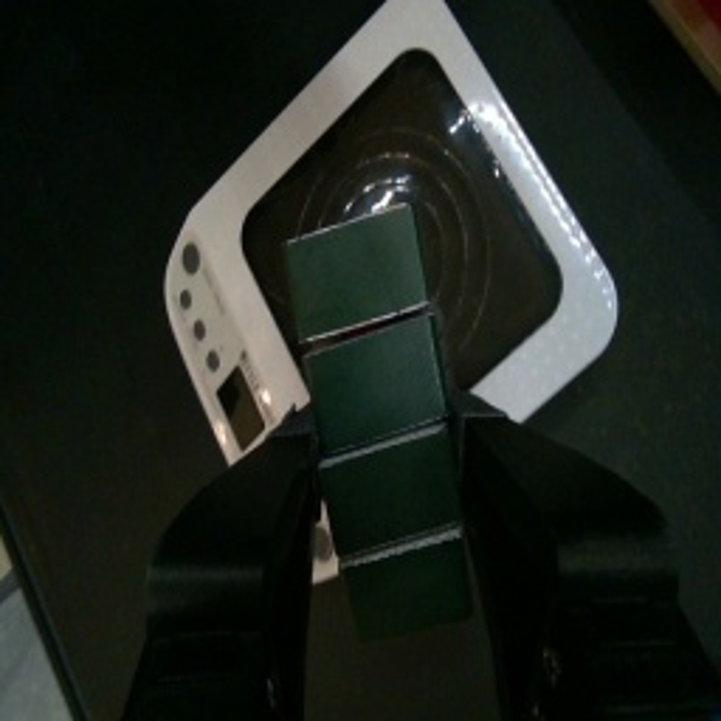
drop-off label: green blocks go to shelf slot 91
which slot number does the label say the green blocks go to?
slot 91
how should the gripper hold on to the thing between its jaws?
keep a steady, even squeeze on both sides so the green blocks don't slip or come apart.
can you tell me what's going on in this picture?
a black gripper is holding a row of four dark green blocks over a white-framed cooktop on a dark surface.
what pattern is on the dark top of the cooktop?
thin concentric rings
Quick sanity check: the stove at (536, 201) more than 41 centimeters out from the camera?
nope
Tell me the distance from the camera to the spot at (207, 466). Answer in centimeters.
roughly 24.5 centimeters
